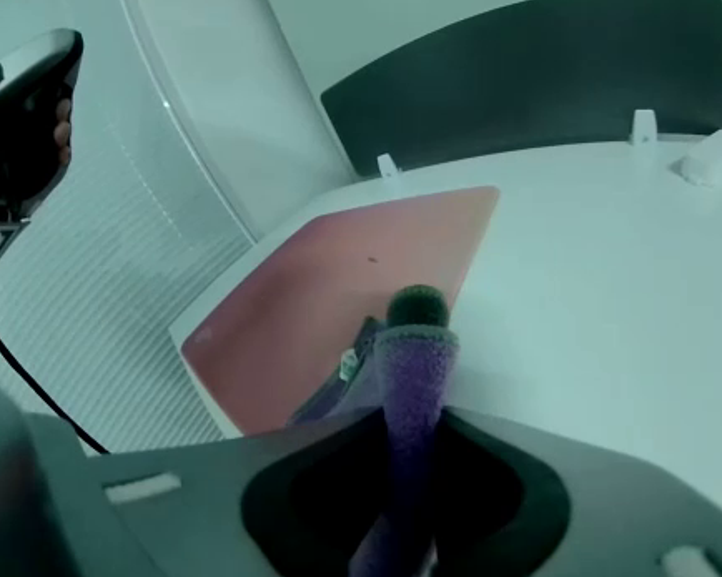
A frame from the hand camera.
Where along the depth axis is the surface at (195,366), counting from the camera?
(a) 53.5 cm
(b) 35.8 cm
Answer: b
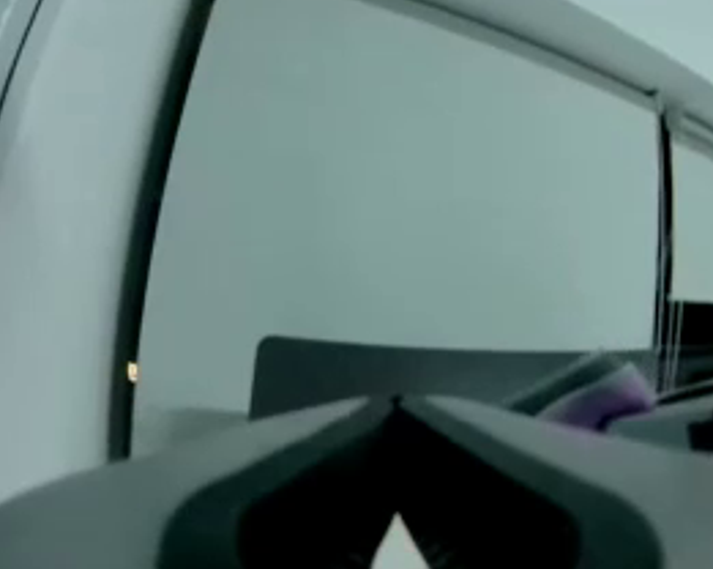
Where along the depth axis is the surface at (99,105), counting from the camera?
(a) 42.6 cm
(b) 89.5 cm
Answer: a
